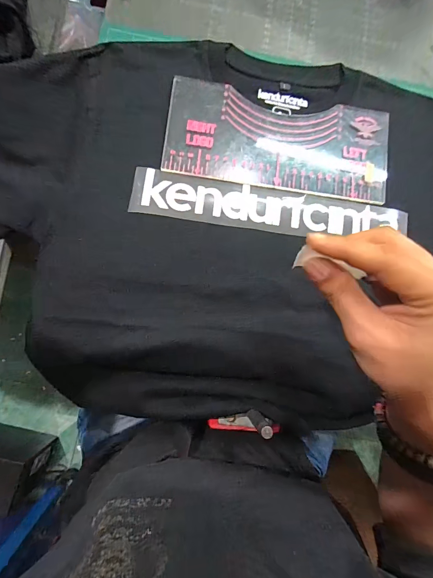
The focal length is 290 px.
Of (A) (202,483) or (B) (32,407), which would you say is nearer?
(A) (202,483)

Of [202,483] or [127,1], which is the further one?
[127,1]

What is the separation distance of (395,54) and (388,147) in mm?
140

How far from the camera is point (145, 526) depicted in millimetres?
231

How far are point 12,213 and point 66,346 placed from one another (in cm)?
14.5

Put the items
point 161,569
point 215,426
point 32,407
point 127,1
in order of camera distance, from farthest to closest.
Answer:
point 32,407
point 127,1
point 215,426
point 161,569

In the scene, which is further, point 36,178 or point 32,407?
point 32,407

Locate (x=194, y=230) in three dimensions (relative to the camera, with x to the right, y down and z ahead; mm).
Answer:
(-24, -63, 316)

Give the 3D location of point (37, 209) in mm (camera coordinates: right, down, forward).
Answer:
(-184, -81, 300)

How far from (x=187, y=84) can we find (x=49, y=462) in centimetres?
125.8

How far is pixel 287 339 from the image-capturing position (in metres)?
0.308

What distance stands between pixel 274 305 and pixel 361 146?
21.9 cm

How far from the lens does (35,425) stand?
1119 millimetres

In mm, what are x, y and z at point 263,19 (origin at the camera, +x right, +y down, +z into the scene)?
(60, -341, 369)

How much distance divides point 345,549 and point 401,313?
7.38 inches

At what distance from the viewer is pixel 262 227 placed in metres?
0.321

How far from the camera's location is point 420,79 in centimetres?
37.0

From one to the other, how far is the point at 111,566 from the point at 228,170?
1.164 ft

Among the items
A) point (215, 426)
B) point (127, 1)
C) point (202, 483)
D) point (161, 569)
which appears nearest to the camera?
point (161, 569)

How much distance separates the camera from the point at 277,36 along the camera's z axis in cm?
36.7

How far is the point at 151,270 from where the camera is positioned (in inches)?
12.20

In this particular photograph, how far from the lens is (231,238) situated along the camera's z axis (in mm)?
317

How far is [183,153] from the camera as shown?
1.064ft
